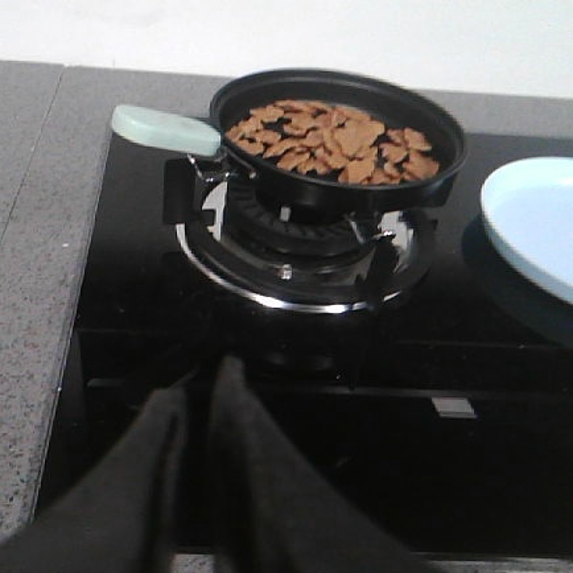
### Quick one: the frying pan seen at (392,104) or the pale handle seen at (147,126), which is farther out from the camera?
The frying pan is more distant.

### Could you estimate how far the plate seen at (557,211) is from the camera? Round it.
Estimated at 0.50 m.

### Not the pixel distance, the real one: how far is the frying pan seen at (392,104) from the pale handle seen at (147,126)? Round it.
Close to 0.22 m.

